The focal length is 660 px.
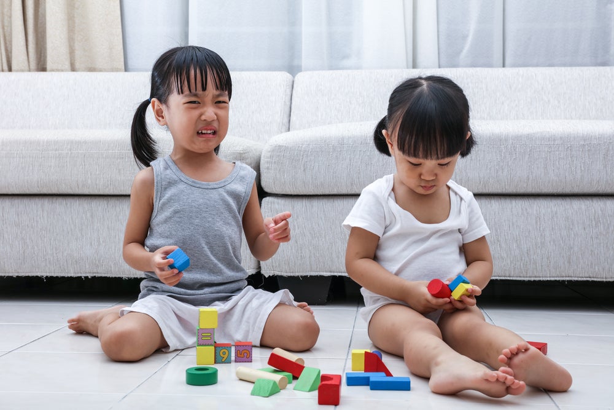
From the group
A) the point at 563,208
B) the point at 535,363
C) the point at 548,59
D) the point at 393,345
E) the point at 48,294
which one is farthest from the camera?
the point at 548,59

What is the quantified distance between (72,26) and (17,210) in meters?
1.17

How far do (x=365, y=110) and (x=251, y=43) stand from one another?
2.20ft

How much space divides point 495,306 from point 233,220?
0.77 meters

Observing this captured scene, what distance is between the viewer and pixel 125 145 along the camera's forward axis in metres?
1.64

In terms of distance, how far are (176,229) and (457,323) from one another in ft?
1.83

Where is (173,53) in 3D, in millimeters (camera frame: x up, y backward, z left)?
(304, -1322, 268)

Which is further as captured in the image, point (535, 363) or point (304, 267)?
point (304, 267)

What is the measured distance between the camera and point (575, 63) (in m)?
2.48

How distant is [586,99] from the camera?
6.98 ft

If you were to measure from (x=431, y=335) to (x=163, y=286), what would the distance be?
21.0 inches

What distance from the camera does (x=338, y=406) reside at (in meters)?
0.89

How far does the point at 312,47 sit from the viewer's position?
254 cm

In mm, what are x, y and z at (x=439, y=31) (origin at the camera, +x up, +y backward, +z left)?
(665, -2527, -509)

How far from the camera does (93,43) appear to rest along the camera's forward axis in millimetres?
2578

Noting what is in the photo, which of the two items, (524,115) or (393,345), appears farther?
(524,115)

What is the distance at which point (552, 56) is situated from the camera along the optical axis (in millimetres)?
2492

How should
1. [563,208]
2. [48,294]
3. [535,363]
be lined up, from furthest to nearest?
[48,294], [563,208], [535,363]

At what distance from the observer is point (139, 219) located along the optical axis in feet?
4.26

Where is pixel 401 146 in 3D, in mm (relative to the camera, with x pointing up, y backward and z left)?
(106, -1197, -171)

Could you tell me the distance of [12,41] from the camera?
2.54 m

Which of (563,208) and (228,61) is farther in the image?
(228,61)

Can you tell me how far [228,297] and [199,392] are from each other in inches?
14.4
